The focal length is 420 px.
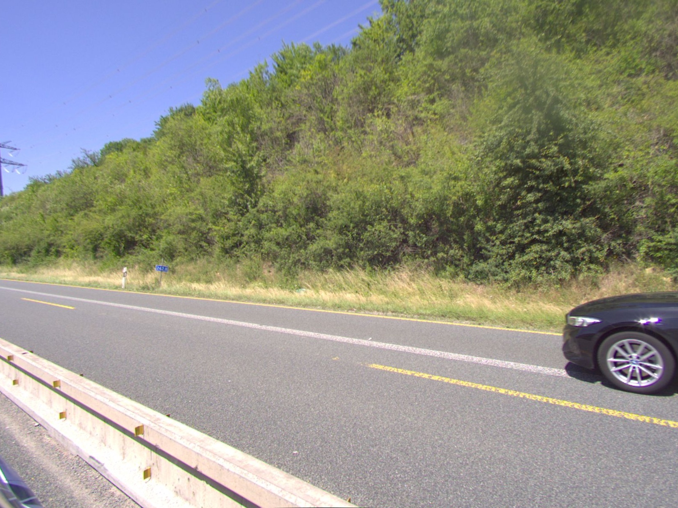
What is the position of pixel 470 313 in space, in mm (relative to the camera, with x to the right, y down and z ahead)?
(2910, 1283, 9464)

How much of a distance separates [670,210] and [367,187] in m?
8.31

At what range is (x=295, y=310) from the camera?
1110cm

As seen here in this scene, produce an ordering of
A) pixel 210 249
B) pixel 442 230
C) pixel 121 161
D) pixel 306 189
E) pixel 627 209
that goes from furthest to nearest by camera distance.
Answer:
pixel 121 161 > pixel 210 249 > pixel 306 189 > pixel 442 230 > pixel 627 209

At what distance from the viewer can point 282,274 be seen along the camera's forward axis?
683 inches

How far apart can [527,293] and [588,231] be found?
2.09 metres

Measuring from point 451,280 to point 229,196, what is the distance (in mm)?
12163

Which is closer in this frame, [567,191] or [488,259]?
[567,191]

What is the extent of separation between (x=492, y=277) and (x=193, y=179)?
22912mm

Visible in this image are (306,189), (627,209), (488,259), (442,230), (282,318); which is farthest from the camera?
(306,189)

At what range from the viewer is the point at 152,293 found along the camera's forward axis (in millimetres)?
18084

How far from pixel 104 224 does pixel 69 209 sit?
13.3 metres

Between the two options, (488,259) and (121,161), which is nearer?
(488,259)

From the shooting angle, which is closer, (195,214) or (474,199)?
(474,199)

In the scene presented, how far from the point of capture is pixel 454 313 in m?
9.70

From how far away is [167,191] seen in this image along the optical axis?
27665 mm

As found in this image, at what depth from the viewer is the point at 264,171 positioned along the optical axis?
21450 mm

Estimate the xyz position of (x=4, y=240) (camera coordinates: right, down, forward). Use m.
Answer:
(-34.86, -1.38, 43.21)

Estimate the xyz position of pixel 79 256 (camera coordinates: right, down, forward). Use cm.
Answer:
(-1995, 21, 3199)

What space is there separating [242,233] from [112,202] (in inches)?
621

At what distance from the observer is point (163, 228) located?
26.2 m

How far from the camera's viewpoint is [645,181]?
34.8ft

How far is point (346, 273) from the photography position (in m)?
15.4
